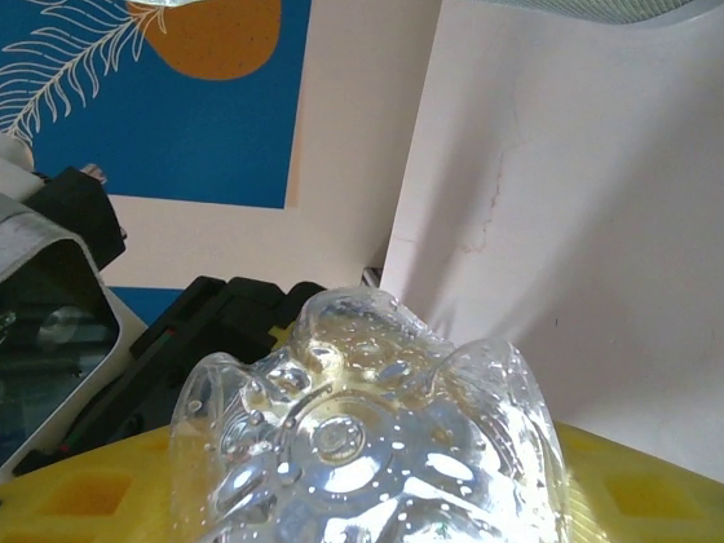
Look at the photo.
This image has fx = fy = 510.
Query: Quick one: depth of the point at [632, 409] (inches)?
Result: Around 11.0 inches.
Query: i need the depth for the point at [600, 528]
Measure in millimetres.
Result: The depth is 63 millimetres.
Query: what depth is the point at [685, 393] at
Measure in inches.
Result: I'd estimate 9.9 inches.
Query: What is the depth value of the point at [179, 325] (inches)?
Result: About 6.0 inches.
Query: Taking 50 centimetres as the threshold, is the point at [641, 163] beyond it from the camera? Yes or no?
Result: no
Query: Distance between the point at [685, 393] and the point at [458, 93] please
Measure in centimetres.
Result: Just about 33.8 centimetres.
